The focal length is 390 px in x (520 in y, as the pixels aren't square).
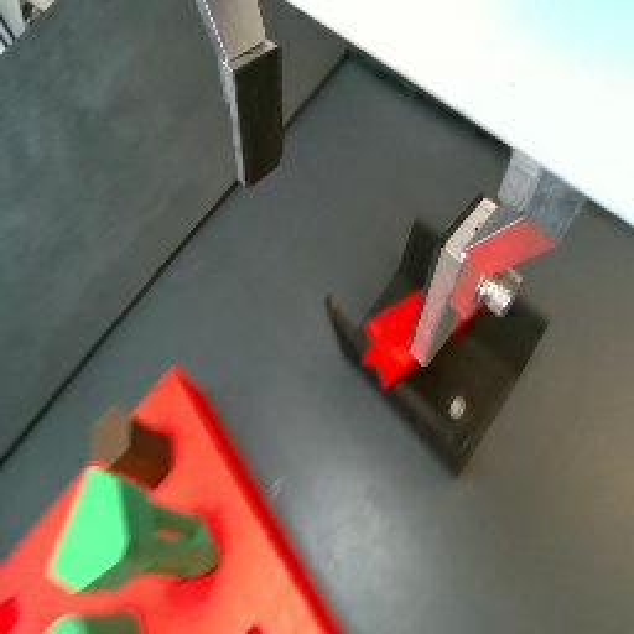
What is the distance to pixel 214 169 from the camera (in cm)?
43.7

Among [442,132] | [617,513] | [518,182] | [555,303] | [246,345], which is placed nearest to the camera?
[518,182]

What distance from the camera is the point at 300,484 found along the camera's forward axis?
31.7 cm

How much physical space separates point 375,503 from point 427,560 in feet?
0.152

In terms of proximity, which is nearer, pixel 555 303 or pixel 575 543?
pixel 575 543

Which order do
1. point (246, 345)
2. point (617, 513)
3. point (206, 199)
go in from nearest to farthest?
1. point (617, 513)
2. point (246, 345)
3. point (206, 199)

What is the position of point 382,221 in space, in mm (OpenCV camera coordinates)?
(73, -73, 386)

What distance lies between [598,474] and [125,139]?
18.65 inches

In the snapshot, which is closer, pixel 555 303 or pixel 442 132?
pixel 555 303

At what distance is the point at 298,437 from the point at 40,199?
0.314m

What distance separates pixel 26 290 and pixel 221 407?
0.225 meters

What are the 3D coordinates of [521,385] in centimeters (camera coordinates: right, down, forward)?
(16.5, 3.8, 30.0)

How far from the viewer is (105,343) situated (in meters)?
0.423

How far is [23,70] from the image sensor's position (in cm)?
37.1

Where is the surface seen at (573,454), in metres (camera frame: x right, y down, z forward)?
(0.189, 0.072, 0.275)

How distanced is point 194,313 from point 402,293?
0.212 metres

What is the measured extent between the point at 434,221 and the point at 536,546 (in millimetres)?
219

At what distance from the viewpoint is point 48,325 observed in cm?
40.0

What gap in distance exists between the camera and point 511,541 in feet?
0.875

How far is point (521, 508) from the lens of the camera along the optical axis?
272 mm

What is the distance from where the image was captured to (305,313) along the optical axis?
1.221 ft

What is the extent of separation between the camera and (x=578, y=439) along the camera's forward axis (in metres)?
0.278

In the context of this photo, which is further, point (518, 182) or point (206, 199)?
point (206, 199)
